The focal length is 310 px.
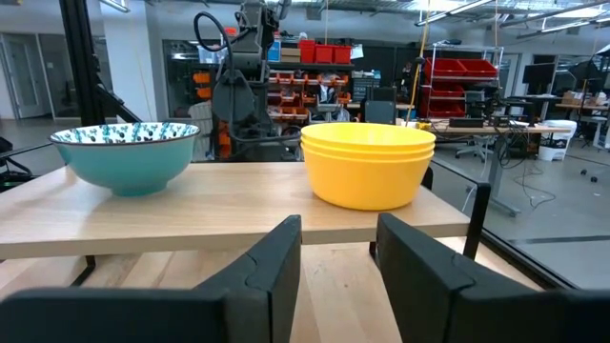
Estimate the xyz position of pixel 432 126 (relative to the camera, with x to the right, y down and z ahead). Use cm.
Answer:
(101.2, -37.7, 247.4)

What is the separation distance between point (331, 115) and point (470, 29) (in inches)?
146.04

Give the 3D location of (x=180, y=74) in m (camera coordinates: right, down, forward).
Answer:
(-1.967, -1.523, 4.734)

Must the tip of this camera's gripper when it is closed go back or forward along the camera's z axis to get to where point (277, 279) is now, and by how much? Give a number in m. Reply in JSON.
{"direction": "back", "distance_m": 0.047}

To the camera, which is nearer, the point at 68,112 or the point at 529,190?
the point at 529,190

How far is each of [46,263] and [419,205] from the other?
0.503m

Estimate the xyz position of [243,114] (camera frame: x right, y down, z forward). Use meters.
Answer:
(-0.104, -0.095, 0.502)

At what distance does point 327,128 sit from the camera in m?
0.316

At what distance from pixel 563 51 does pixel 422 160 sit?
6156 millimetres

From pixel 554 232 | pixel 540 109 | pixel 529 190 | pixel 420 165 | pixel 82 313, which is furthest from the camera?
pixel 540 109

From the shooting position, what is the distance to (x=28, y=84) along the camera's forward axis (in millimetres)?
4438

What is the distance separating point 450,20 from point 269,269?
18.482 ft

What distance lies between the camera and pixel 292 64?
90.98 inches

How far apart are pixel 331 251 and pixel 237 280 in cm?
42.2

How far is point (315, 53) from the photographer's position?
90.41 inches

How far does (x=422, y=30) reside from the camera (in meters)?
4.741

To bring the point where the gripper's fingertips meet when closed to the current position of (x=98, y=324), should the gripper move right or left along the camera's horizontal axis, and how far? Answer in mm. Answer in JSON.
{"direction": "left", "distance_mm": 35}

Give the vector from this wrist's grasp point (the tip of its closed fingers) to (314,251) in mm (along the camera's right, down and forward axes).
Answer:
(0, 100, 355)

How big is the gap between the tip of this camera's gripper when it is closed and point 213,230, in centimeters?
14.2

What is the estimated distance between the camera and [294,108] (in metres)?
2.477

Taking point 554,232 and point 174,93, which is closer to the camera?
point 554,232

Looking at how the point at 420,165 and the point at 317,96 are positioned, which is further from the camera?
the point at 317,96

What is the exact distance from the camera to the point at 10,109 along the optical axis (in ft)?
14.367

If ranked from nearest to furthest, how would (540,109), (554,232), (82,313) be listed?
(82,313) < (554,232) < (540,109)

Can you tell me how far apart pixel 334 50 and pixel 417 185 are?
223.2 cm

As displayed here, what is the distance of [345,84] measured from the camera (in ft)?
7.811

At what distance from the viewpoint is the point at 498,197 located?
2.877 metres
